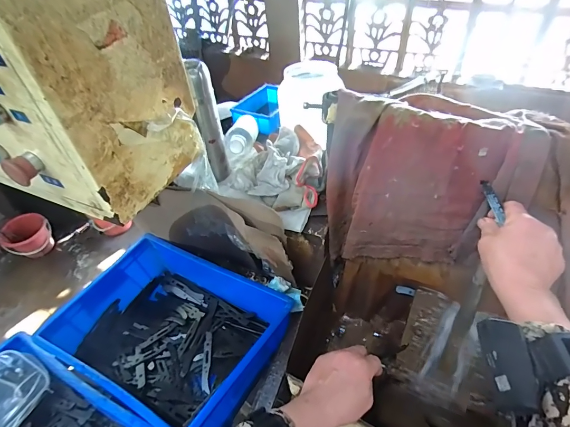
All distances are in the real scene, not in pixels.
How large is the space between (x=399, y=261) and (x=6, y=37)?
1.717ft

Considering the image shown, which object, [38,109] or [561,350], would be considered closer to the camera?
[561,350]

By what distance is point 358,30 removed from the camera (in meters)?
2.303

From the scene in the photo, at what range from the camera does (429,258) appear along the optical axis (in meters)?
0.491

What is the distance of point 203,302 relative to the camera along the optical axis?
78.6cm

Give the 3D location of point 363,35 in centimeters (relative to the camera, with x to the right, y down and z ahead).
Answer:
(53.9, -122.1, 230.9)

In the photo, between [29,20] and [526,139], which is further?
[526,139]

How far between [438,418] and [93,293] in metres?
0.706

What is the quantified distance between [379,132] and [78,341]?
2.468ft

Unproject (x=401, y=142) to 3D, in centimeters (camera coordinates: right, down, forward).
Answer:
(17.2, -10.5, 49.4)

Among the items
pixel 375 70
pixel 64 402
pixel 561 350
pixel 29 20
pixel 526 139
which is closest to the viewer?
pixel 561 350

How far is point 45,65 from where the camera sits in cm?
32.5

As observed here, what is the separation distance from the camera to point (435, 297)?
0.542 metres

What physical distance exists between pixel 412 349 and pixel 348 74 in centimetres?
231.7

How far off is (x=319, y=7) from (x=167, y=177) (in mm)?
2297

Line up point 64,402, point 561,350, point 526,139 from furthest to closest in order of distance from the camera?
point 64,402 → point 526,139 → point 561,350

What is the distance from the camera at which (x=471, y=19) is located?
6.416ft

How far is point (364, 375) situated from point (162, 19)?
1.704ft

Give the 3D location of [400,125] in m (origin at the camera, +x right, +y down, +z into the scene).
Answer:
(0.172, -0.129, 0.495)

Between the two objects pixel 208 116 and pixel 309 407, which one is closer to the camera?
pixel 309 407

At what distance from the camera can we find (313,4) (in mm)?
2304

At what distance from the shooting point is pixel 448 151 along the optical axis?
1.558ft

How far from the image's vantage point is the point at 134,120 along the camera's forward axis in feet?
1.427
